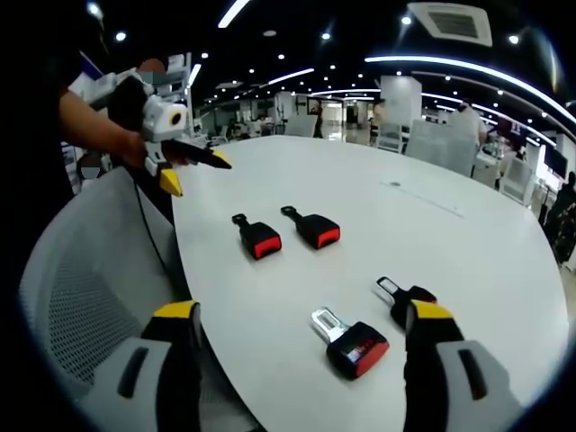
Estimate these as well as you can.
more remote of the spot at pixel 325,106 and the spot at pixel 409,211 = the spot at pixel 325,106
the spot at pixel 400,174 range from camera = 0.7 m
the spot at pixel 381,252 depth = 0.3 m
nearer item, the spot at pixel 292,72 vs the spot at pixel 306,82 = the spot at pixel 292,72
d(the spot at pixel 306,82, the spot at pixel 381,252) = 6.7 m
camera-to-spot at pixel 271,129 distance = 4.8 m
